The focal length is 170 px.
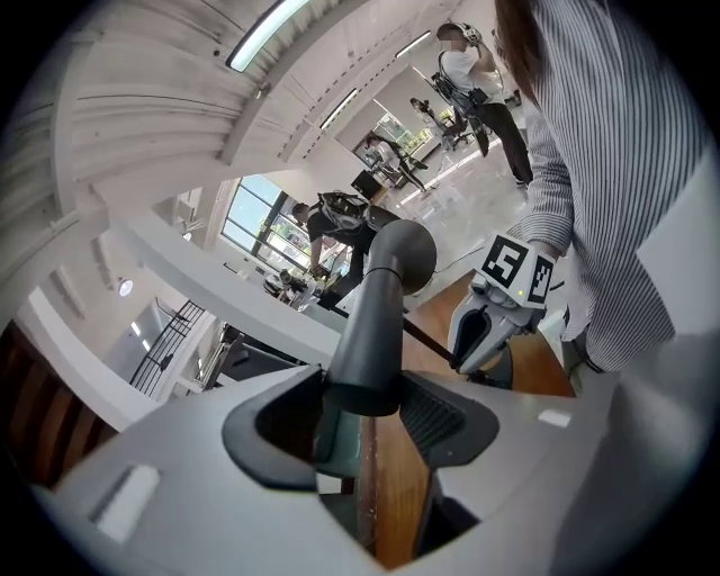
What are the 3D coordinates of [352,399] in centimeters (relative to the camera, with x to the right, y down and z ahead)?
(-0.4, 7.6, 9.9)

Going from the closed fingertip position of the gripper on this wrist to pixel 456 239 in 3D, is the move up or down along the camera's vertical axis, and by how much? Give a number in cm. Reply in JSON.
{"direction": "up", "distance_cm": 70.4}

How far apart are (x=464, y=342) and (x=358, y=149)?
675.3 cm

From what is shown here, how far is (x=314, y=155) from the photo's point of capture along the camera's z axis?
15.826ft

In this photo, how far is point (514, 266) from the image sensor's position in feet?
0.487

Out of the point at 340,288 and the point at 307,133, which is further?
the point at 307,133

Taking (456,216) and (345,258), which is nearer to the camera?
(345,258)

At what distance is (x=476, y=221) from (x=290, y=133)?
3963 millimetres

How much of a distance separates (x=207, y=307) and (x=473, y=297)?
126.0 centimetres

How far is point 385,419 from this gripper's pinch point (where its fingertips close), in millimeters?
612

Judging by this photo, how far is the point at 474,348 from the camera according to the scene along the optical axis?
0.194m

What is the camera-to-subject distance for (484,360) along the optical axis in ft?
0.587

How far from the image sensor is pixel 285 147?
10.053 ft

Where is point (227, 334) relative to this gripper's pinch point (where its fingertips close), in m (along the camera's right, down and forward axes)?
(-1.355, 0.457, 1.335)

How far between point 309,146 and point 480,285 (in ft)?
21.323

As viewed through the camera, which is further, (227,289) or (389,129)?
(389,129)

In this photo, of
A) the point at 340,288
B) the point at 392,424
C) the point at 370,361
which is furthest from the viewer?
the point at 340,288

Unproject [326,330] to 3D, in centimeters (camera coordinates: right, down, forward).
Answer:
(-23.8, 33.0, 120.0)

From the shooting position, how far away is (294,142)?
3.011 metres

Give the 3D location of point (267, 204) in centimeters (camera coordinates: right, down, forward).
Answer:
(-342.5, -300.8, 549.9)

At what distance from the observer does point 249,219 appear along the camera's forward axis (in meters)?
5.693

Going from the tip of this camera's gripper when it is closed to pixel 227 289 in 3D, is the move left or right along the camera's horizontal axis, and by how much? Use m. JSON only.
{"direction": "left", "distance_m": 0.766}

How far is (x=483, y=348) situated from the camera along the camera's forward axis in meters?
0.181

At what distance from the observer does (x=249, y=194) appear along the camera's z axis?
17.068 ft

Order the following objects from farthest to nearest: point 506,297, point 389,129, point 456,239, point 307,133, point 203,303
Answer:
1. point 389,129
2. point 307,133
3. point 456,239
4. point 203,303
5. point 506,297

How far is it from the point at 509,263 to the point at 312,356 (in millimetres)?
1182

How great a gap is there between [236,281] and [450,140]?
6361 millimetres
